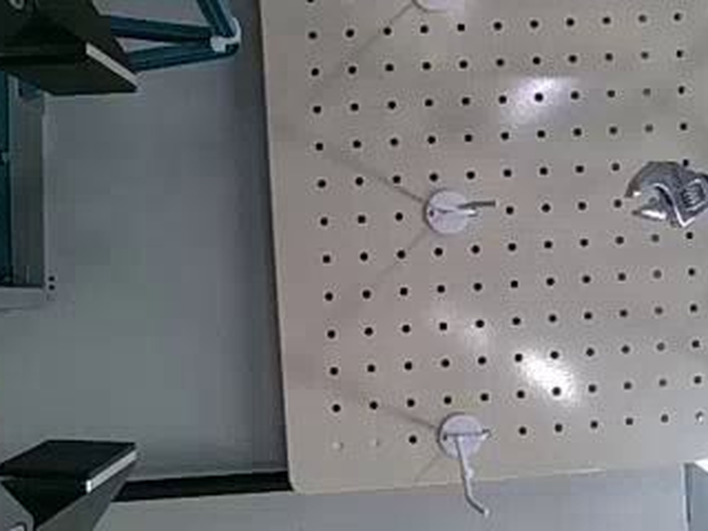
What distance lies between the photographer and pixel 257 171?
39.8cm

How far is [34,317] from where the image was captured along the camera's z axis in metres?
0.399

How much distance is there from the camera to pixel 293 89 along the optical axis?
370 millimetres

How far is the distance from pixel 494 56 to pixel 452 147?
7.8 centimetres

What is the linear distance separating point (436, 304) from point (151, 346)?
23.6 centimetres

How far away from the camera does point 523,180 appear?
1.208 feet

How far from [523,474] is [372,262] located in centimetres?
20.5

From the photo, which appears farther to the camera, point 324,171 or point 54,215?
point 54,215

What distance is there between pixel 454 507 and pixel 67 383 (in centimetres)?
33.9

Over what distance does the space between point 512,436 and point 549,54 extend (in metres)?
0.302

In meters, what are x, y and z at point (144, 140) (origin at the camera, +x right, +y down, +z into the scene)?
(-0.172, -0.103, 0.398)

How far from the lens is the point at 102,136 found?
15.69 inches

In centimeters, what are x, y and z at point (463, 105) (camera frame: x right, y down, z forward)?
(8.5, -12.5, 36.8)

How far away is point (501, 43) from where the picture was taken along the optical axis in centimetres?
36.8

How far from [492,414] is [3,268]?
33.8 centimetres

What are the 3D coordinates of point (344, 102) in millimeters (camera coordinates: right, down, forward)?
(-7, -126, 370)

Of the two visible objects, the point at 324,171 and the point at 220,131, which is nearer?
the point at 324,171

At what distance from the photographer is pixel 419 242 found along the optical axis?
369 mm

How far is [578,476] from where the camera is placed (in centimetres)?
40.0

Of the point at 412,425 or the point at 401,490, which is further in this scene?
the point at 401,490

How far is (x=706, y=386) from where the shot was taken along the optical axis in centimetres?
36.9
